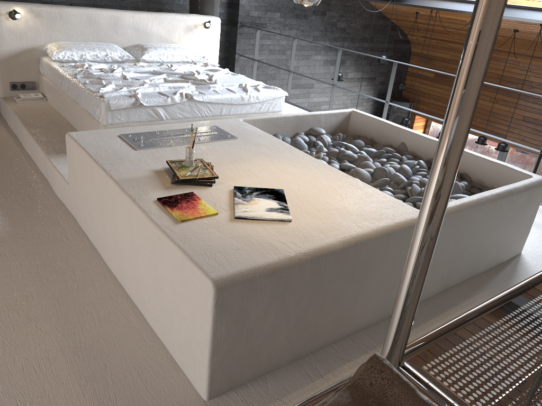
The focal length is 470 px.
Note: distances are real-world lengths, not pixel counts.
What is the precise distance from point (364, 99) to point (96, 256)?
8.41m

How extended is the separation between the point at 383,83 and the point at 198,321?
31.1 ft

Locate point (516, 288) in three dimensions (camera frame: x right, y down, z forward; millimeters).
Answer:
(354, 124, 676)

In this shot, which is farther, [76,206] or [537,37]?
[537,37]

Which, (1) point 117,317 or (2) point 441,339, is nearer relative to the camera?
(2) point 441,339

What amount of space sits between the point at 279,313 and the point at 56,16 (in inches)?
174

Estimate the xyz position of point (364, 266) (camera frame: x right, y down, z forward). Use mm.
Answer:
(435, 299, 2185)

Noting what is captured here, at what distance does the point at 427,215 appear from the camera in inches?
17.1

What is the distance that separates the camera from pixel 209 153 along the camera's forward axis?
9.47 ft

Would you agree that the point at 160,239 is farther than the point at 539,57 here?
No

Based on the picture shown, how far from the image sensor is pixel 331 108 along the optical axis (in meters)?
6.42

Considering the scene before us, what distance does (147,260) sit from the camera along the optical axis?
2127mm

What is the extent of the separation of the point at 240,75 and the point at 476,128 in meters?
6.39

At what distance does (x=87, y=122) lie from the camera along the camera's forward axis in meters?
3.87

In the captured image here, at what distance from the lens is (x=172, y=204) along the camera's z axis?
216 centimetres

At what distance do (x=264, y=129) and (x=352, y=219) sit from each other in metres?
1.79

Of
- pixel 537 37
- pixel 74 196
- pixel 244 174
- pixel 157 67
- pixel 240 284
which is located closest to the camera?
pixel 240 284

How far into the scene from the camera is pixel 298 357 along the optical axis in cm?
217

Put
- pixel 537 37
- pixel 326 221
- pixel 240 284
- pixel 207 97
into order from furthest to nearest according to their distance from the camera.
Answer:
pixel 537 37
pixel 207 97
pixel 326 221
pixel 240 284

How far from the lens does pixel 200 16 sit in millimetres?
5825

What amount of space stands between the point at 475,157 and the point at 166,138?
7.29ft

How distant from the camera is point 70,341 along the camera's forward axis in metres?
2.12

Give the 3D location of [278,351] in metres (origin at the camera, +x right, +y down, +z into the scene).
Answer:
(0.03, 0.65, 2.04)
